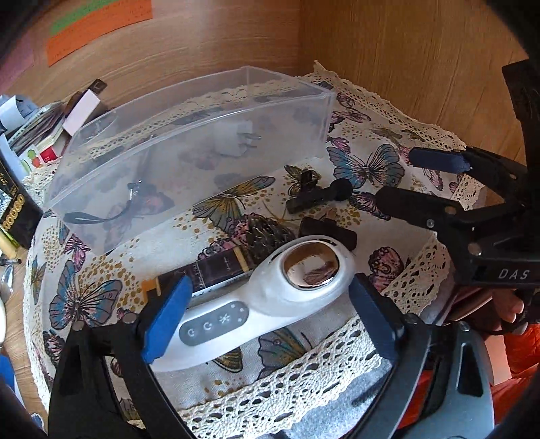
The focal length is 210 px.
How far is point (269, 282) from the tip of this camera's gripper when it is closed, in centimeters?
3.0

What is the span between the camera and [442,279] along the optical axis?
115 millimetres

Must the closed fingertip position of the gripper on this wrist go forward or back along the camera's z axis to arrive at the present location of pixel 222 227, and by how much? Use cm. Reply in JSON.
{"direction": "forward", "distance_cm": 2.7}

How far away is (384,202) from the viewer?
113mm

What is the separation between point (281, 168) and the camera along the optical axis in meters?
0.204

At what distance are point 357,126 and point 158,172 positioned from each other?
277 millimetres

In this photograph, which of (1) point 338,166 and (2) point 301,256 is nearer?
(2) point 301,256

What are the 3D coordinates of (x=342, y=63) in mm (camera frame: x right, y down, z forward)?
(141, -303, 305)

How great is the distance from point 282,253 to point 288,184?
94 millimetres

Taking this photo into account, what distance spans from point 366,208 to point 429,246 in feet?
0.219

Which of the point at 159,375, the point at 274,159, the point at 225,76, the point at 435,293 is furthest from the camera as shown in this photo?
the point at 225,76

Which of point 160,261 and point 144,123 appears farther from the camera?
point 144,123

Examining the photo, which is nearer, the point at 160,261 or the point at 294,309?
the point at 294,309

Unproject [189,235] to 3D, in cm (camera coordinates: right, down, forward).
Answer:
(-6.2, 1.3, 15.1)

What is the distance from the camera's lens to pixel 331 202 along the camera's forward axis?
0.176 meters

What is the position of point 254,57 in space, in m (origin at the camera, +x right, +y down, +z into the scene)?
(-0.034, -0.345, 0.348)

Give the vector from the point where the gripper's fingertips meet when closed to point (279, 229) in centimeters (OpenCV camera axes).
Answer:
(0.7, -2.7, 2.6)

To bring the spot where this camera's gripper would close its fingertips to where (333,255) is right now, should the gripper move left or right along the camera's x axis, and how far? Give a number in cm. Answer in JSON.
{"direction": "right", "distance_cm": 3.4}

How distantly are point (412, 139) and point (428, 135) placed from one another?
38mm

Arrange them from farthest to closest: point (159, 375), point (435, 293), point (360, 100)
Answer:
point (360, 100) → point (435, 293) → point (159, 375)

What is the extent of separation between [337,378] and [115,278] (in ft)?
0.558

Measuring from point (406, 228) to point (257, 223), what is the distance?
13.0 centimetres

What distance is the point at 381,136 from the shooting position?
8.95 inches

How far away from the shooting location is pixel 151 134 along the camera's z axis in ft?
0.849

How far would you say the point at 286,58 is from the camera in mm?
381

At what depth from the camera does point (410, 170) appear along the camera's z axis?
0.605 feet

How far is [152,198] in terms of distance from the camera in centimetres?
13.6
